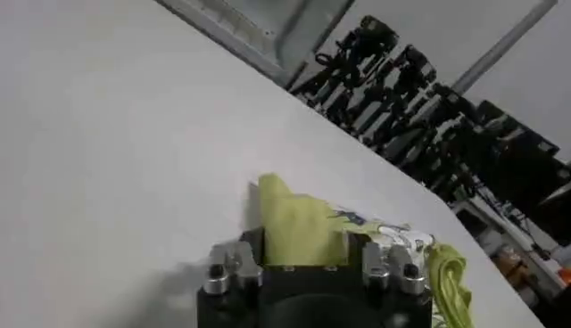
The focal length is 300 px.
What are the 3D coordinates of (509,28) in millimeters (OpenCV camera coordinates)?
(1235, -773, 1615)

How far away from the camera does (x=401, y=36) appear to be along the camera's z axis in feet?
5.14

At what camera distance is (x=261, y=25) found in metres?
1.14

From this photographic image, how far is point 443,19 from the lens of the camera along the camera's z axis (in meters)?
1.54

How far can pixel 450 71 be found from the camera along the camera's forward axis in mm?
1736

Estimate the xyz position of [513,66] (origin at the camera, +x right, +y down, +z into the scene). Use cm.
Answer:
(136.9, -61.2, 175.9)

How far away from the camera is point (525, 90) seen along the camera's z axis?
186.9cm

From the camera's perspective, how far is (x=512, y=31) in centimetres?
162.6

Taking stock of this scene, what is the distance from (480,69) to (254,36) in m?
1.47

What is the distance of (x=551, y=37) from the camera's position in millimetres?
1680

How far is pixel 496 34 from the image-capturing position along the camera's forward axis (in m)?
1.63

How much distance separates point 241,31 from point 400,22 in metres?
1.01

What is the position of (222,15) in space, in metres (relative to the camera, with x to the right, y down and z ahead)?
(-0.198, -0.474, 0.911)

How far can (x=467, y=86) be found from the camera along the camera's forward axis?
5.881 feet

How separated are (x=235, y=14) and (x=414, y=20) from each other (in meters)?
1.02
